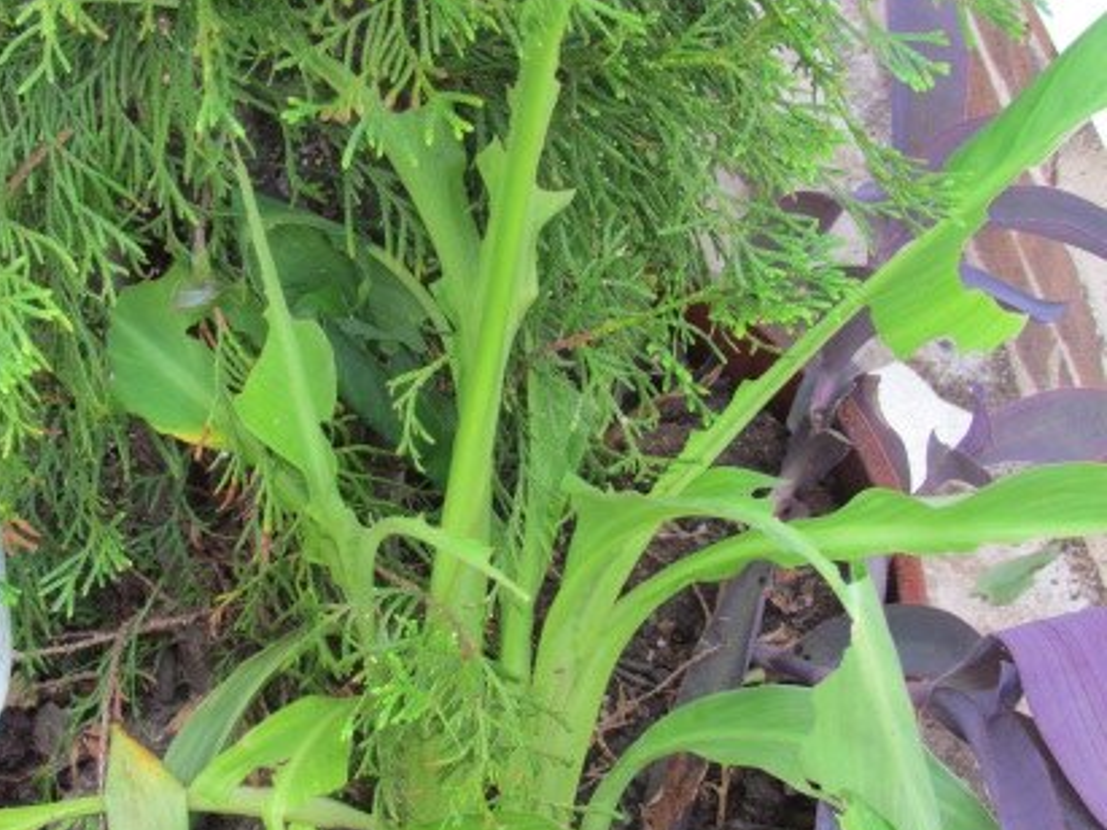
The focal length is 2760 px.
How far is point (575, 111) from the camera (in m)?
1.002
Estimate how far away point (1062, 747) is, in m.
0.911
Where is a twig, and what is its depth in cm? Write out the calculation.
Pixel: (122, 631)
Edge pixels: (36, 653), (211, 613)
Span in the image = √((211 − 36)² + (653 − 613)²) = 180 px
Physical span ≈ 7.0 cm
Depth = focal length × physical span ÷ span in the image = 2760 × 7.0 ÷ 180 = 107.3 cm
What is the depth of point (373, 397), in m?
1.062
